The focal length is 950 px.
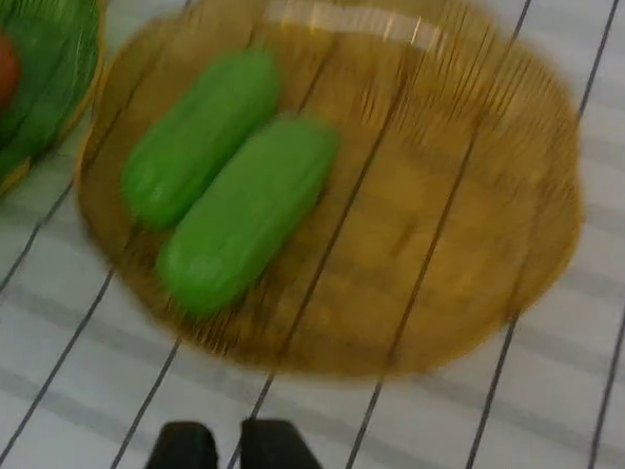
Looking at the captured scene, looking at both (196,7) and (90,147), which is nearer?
(90,147)

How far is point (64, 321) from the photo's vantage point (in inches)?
17.87

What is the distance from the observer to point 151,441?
0.425m

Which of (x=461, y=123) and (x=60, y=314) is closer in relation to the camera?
(x=60, y=314)

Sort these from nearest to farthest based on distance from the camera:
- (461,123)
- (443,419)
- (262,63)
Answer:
(443,419)
(262,63)
(461,123)

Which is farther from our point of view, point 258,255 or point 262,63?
point 262,63

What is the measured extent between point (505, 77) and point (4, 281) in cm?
28.4

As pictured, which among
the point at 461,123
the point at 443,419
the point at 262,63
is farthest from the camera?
the point at 461,123

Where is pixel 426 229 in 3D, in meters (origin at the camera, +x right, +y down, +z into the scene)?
(0.057, -0.003, 0.492)

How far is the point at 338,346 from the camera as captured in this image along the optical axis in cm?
44.2

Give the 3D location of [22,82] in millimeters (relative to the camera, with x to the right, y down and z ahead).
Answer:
(-160, -85, 518)

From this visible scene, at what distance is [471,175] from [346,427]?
0.154 m

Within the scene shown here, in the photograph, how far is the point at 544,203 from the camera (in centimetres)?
48.3

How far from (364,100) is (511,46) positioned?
0.081 meters

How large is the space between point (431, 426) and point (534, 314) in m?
0.078

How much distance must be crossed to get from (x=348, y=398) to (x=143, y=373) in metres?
0.096

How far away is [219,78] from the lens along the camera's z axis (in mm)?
471

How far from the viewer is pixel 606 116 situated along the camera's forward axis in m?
0.536

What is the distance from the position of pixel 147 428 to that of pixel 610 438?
0.205 meters

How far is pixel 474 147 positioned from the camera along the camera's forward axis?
1.703ft

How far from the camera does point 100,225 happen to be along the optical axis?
0.453m

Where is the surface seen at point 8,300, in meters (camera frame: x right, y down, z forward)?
(-0.149, 0.033, 0.457)

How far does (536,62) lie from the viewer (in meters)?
0.518
